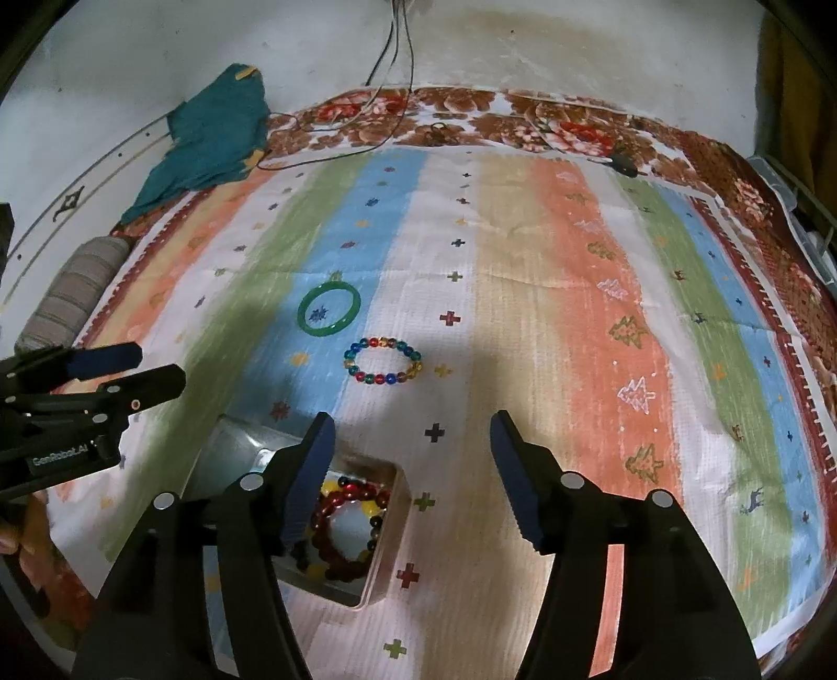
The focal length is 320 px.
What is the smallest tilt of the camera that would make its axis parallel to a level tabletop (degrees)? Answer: 54°
